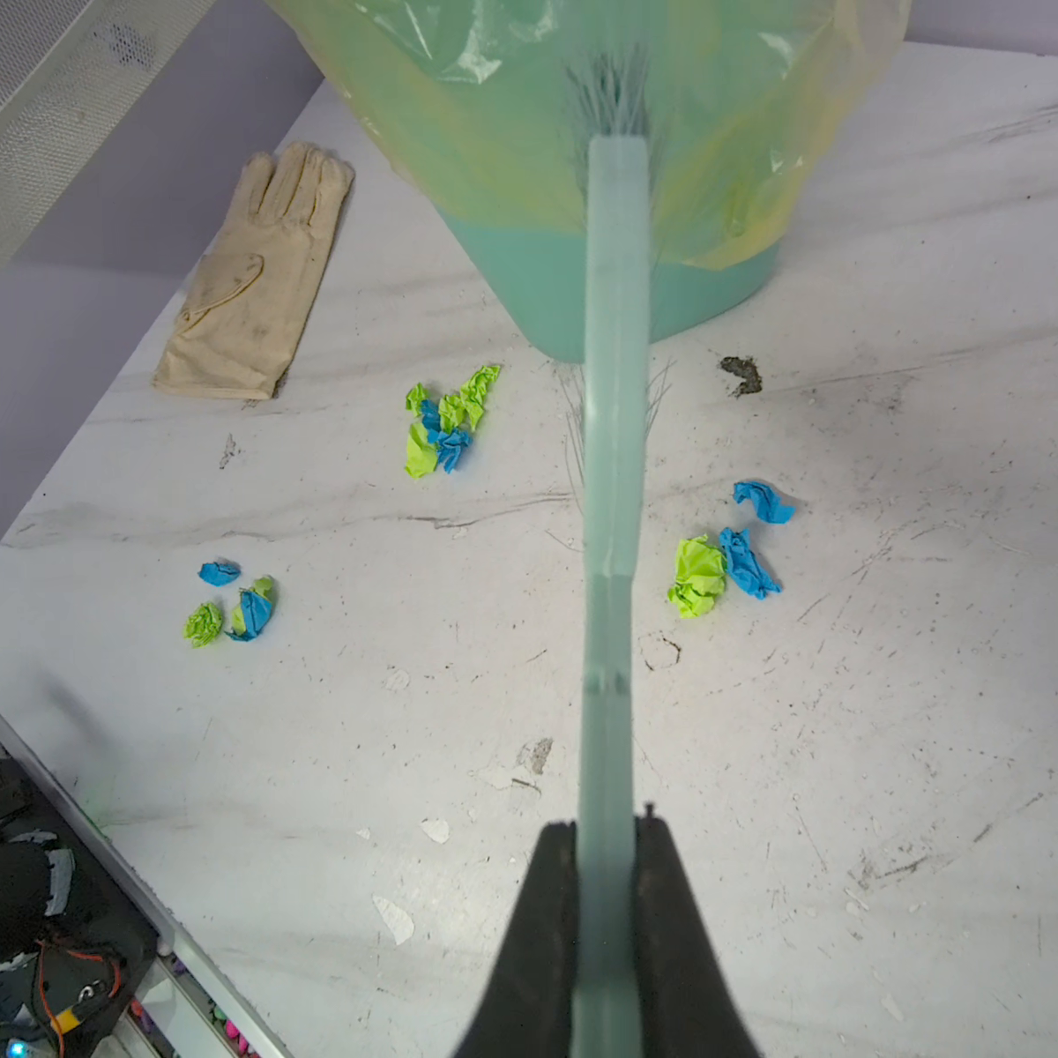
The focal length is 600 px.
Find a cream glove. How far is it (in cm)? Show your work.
Position in the image: (253, 288)
Opposite edges: (211, 396), (311, 145)
Size in the image = √((311 - 211)² + (396 - 145)²) = 270 px
True size ≈ 24.0 cm
Distance = focal length × true size / size in the image = 600 × 24.0 / 270 = 53.3 cm
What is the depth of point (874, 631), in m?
0.31
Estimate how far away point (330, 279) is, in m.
0.50
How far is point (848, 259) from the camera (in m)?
0.38
